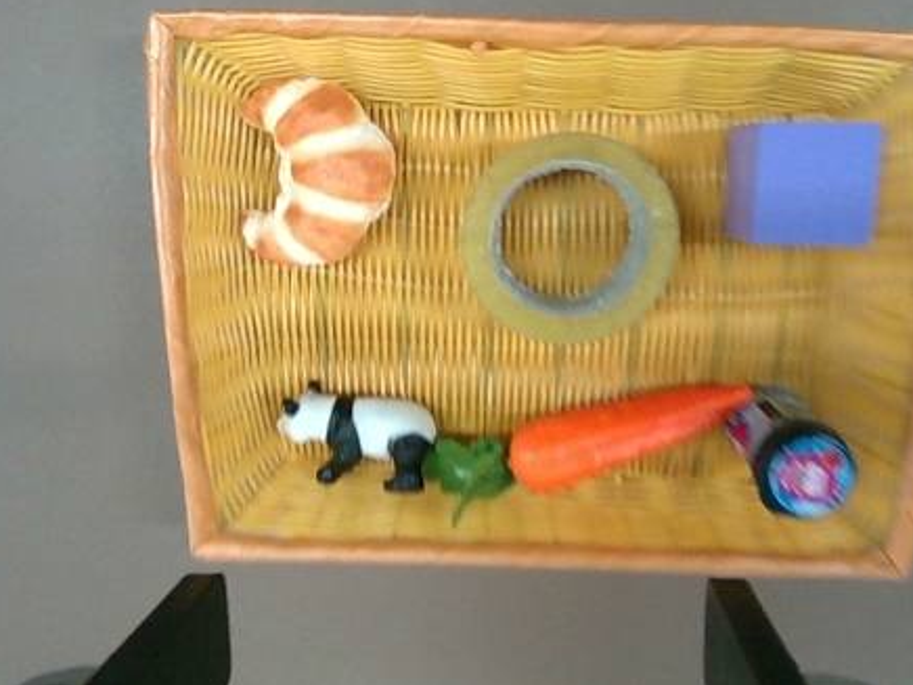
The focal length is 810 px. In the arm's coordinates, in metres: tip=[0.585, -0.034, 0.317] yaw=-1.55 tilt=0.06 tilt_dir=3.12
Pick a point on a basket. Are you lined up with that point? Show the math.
Basket: pixel (838, 325)
Going straight down, the gripper lands at: (502, 345)
Gap right in the picture ≈ 0.195 m
Gap up in the picture ≈ 0.011 m
Picture right, in the arm's axes = (cos(yaw), sin(yaw)) = (cos(-1.55), sin(-1.55)) = (0.021, -1.000)
Picture up, in the arm's axes = (-sin(yaw), cos(yaw)) = (1.000, 0.021)
Move = gap right × picture right + gap up × picture up = 0.195 × (0.021, -1.000) + 0.011 × (1.000, 0.021) = (0.015, -0.195) m
Goal = tip + move = (0.585, -0.034) + (0.015, -0.195) = (0.600, -0.229) m
Distance to move = √(0.015² + (-0.195)²) = 0.196 m
Lined up (within 0.02 m)? 0.196 ≥ 0.02, so no
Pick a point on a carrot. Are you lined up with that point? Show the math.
Carrot: pixel (564, 447)
Going straight down, the gripper lands at: (502, 345)
Gap right in the picture ≈ 0.035 m
Gap up in the picture ≈ -0.053 m
Picture right, in the arm's axes = (cos(yaw), sin(yaw)) = (cos(-1.55), sin(-1.55)) = (0.021, -1.000)
Picture up, in the arm's axes = (-sin(yaw), cos(yaw)) = (1.000, 0.021)
Move = gap right × picture right + gap up × picture up = 0.035 × (0.021, -1.000) + (-0.053) × (1.000, 0.021) = (-0.052, -0.036) m
Goal = tip + move = (0.585, -0.034) + (-0.052, -0.036) = (0.533, -0.070) m
Distance to move = √((-0.052)² + (-0.036)²) = 0.063 m
Lined up (within 0.02 m)? 0.063 ≥ 0.02, so no
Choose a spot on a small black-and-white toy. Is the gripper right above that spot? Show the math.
Small black-and-white toy: pixel (359, 426)
Going straight down, the gripper lands at: (502, 345)
Gap right in the picture ≈ -0.081 m
Gap up in the picture ≈ -0.039 m
Picture right, in the arm's axes = (cos(yaw), sin(yaw)) = (cos(-1.55), sin(-1.55)) = (0.021, -1.000)
Picture up, in the arm's axes = (-sin(yaw), cos(yaw)) = (1.000, 0.021)
Move = gap right × picture right + gap up × picture up = -0.081 × (0.021, -1.000) + (-0.039) × (1.000, 0.021) = (-0.041, 0.080) m
Goal = tip + move = (0.585, -0.034) + (-0.041, 0.080) = (0.544, 0.046) m
Distance to move = √((-0.041)² + 0.080²) = 0.090 m
Lined up (within 0.02 m)? 0.090 ≥ 0.02, so no
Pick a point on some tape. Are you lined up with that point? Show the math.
Tape: pixel (616, 304)
Going straight down, the gripper lands at: (502, 345)
Gap right in the picture ≈ 0.063 m
Gap up in the picture ≈ 0.030 m
Picture right, in the arm's axes = (cos(yaw), sin(yaw)) = (cos(-1.55), sin(-1.55)) = (0.021, -1.000)
Picture up, in the arm's axes = (-sin(yaw), cos(yaw)) = (1.000, 0.021)
Move = gap right × picture right + gap up × picture up = 0.063 × (0.021, -1.000) + 0.030 × (1.000, 0.021) = (0.031, -0.062) m
Goal = tip + move = (0.585, -0.034) + (0.031, -0.062) = (0.616, -0.096) m
Distance to move = √(0.031² + (-0.062)²) = 0.069 m
Lined up (within 0.02 m)? 0.069 ≥ 0.02, so no
